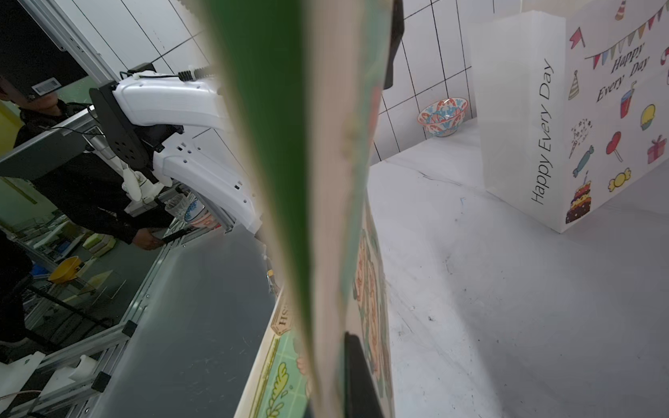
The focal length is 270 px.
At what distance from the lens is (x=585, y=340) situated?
0.946 feet

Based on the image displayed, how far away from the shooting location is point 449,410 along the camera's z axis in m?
0.30

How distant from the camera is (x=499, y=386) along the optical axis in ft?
0.97

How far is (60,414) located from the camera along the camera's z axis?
585mm

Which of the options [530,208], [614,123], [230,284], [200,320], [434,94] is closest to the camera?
[614,123]

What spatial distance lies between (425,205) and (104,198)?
4.611 feet

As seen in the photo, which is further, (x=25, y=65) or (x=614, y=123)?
(x=25, y=65)

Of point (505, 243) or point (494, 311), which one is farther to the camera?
point (505, 243)

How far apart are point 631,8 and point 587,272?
0.894 ft

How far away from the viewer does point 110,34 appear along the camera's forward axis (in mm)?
545

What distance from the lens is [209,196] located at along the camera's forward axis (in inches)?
18.17

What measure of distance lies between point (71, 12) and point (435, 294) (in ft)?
2.69

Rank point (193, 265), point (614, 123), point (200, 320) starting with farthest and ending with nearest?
point (193, 265) → point (200, 320) → point (614, 123)

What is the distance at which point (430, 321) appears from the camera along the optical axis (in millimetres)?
375

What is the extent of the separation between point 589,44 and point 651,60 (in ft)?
0.42

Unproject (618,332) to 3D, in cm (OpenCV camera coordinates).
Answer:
(30.0, 12.1, 28.0)

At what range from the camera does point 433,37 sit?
1.999 feet

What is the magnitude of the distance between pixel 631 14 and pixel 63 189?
163.4 centimetres

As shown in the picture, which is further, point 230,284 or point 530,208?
point 230,284

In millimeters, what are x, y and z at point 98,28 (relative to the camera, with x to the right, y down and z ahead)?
(-470, -338, 536)

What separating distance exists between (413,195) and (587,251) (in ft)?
0.94

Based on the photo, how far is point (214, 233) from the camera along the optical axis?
838 mm

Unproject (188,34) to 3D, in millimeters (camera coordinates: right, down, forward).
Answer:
(-304, -341, 557)
